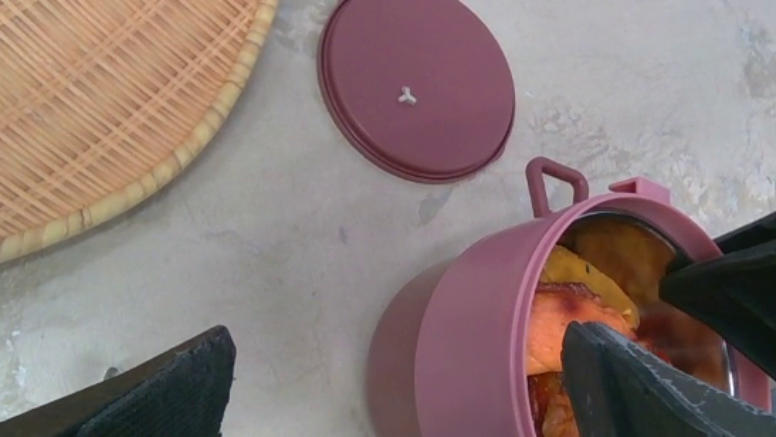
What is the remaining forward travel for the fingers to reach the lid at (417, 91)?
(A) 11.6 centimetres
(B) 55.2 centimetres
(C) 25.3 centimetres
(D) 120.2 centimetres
(C)

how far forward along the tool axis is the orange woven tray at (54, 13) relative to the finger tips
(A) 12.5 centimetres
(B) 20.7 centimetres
(B)

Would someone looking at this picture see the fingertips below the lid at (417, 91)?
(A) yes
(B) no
(A)

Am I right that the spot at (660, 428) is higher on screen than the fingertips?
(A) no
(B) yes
(A)

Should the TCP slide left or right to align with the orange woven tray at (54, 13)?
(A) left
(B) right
(A)

